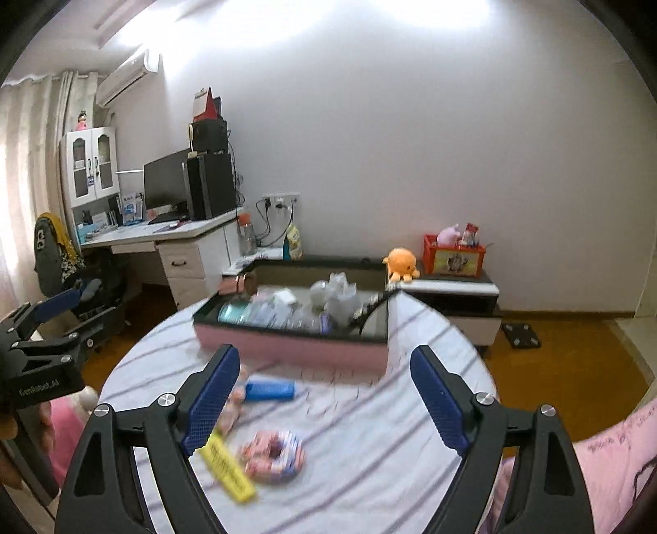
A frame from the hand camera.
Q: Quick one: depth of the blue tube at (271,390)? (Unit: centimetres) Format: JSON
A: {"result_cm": 27.2}
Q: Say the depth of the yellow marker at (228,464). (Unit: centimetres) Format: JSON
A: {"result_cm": 17.8}
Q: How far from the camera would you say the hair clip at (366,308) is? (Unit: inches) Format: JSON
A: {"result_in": 14.1}
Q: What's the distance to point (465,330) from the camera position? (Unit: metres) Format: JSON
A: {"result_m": 1.140}
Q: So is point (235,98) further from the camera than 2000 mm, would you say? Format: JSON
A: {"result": false}
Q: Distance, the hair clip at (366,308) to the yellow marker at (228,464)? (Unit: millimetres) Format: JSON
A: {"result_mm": 269}
